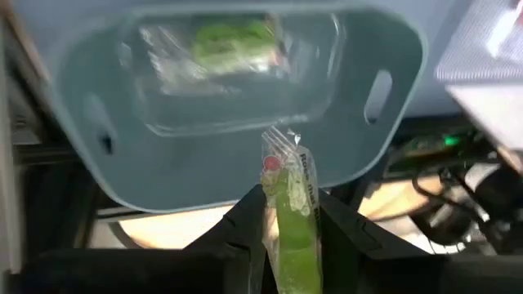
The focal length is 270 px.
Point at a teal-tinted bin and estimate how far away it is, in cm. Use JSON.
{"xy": [176, 162], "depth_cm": 16.9}
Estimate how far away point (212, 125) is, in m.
0.183
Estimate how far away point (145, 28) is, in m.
0.127
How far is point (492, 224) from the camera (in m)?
0.228
